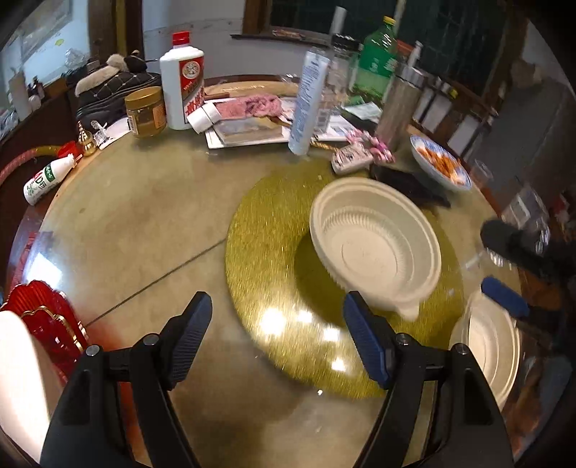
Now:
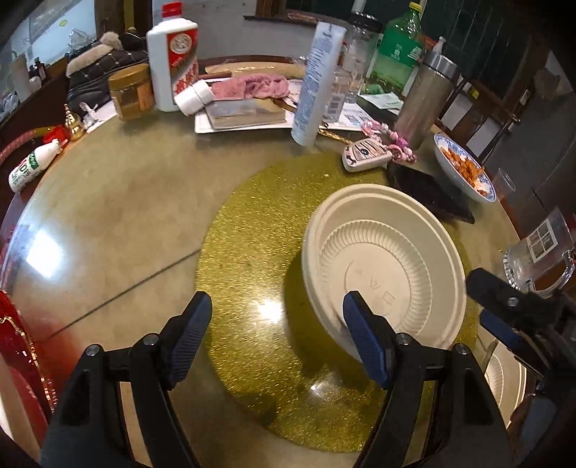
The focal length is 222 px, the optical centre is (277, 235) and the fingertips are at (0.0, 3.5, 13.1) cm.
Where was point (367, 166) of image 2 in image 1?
[352, 168]
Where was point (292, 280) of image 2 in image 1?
[301, 255]
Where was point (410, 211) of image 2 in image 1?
[392, 200]
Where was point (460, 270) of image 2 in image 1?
[436, 245]
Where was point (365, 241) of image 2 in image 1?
[355, 223]
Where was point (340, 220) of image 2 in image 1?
[333, 207]
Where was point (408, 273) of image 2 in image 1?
[393, 247]
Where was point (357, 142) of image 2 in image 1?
[343, 149]
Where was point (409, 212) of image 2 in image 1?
[391, 201]
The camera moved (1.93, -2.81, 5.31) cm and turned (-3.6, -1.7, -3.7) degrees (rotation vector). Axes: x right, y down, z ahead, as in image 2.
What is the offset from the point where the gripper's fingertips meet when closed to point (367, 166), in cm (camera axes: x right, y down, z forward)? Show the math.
In image 1: (352, 168)
Lens distortion: small
With the camera's turn undone = (352, 168) rotated by (3.6, 1.7, 3.7) degrees = (366, 157)
Shift in y = 157 - 166 = -9 px, too small to triangulate
Depth ~ 25.2 cm
Right of the camera ~ 11.3 cm
Down from the camera ~ -8.7 cm
From the fingertips = (right, down, depth) - fingertips = (11.3, -8.7, 25.2) - (0.0, 3.5, 13.1) = (11.3, -12.2, 12.1) cm
If I closed now, would that point be between the fingertips? no
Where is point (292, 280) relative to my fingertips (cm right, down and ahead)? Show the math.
In image 1: (301, 255)
Lens distortion: small
With the camera's turn undone = (301, 255) rotated by (3.6, 1.7, 3.7) degrees = (307, 243)
Shift in y = 243 - 280 = -37 px
Pixels from centre = 243 - 235 = 8 px
Depth = (focal length * move down - pixels from centre * move ahead) / shift = (222 * (-2.81) - 8 * 5.31) / (-37) = (-623.82 - 42.48) / (-37) = -666.3 / (-37) = 18.0 cm
Right of the camera = (x - centre x) * depth / focal length = (292 - 277) * 18.0 / 222 = 1.2 cm
Down from the camera = (y - centre y) * depth / focal length = (280 - 235) * 18.0 / 222 = 3.6 cm
From the fingertips = (right, down, depth) - fingertips = (1.2, 3.6, 18.0) - (0.0, 3.5, 13.1) = (1.2, 0.1, 4.9) cm
If I closed now, would that point be between the fingertips? no
